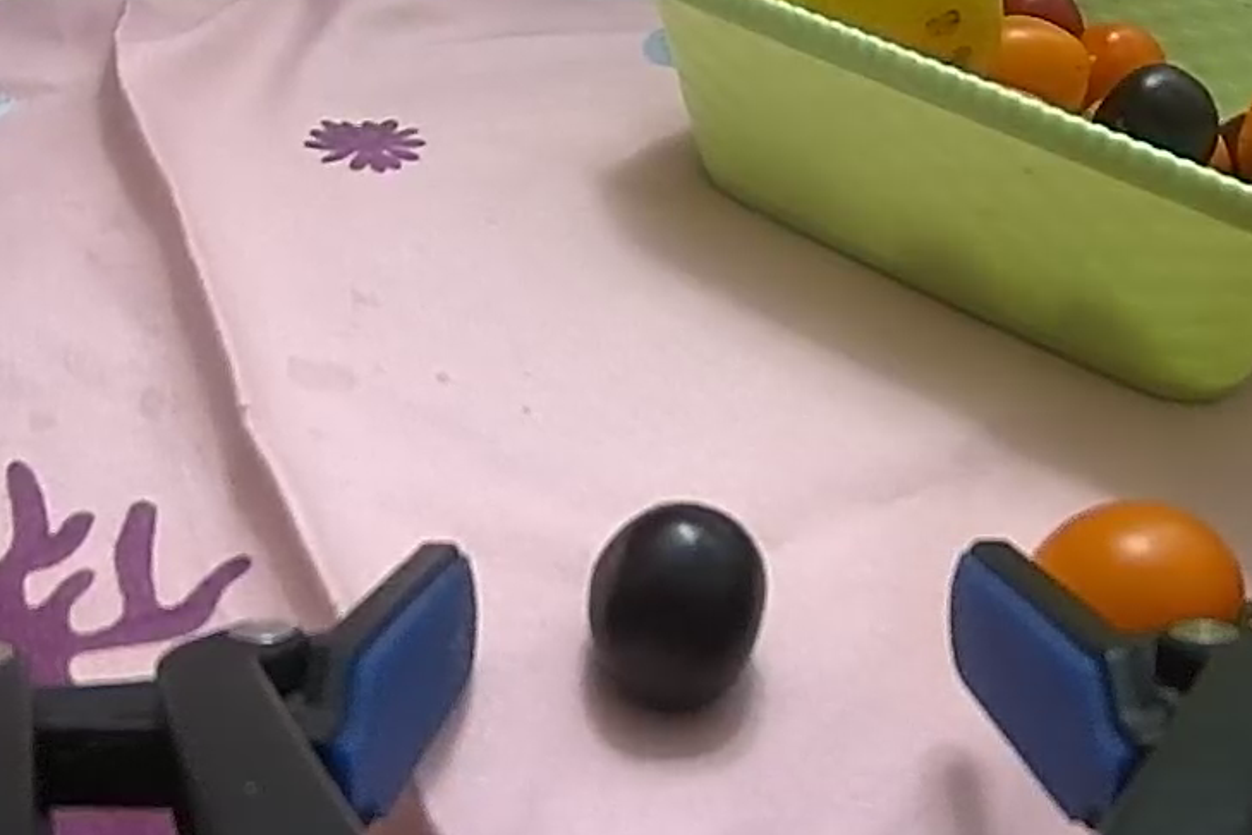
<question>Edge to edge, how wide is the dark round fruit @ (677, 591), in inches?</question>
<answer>0.8 in</answer>
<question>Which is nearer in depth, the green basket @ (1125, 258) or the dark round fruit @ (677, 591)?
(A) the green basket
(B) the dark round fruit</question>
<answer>B</answer>
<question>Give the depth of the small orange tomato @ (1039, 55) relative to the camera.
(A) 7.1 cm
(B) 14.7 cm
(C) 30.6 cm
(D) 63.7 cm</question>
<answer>C</answer>
